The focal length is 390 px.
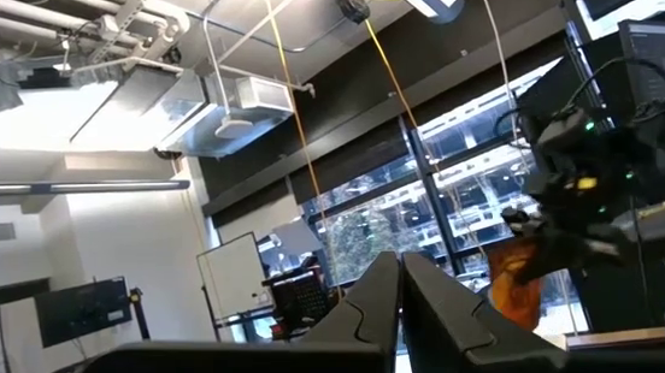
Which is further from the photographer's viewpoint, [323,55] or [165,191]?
[165,191]

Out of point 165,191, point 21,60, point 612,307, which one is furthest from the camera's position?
point 165,191

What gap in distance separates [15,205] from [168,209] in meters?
1.39

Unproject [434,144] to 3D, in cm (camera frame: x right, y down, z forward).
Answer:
(95.5, -38.7, 362.4)

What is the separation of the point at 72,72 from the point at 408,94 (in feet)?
8.80

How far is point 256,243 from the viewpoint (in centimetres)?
442.8

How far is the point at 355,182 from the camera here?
3985 millimetres

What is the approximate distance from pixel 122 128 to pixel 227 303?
222.8cm

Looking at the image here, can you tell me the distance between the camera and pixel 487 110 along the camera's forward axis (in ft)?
11.14

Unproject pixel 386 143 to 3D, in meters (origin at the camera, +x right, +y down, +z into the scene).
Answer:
(0.530, -0.417, 3.829)

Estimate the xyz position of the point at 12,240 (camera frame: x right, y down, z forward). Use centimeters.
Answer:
(-308.2, 52.1, 386.5)

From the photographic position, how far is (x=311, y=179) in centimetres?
425.4

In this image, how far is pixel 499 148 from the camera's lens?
3.35m

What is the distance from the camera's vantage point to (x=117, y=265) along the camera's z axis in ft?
13.33

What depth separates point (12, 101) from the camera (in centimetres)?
285.3

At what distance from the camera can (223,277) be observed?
4626mm

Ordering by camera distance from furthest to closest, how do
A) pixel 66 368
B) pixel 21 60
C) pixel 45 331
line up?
1. pixel 21 60
2. pixel 66 368
3. pixel 45 331

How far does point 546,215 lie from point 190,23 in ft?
10.44

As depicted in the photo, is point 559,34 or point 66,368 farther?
point 559,34

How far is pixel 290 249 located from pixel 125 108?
2.02 metres

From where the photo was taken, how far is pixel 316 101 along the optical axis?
4.17 m

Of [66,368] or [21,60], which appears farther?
[21,60]

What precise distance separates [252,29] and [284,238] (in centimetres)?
205.9
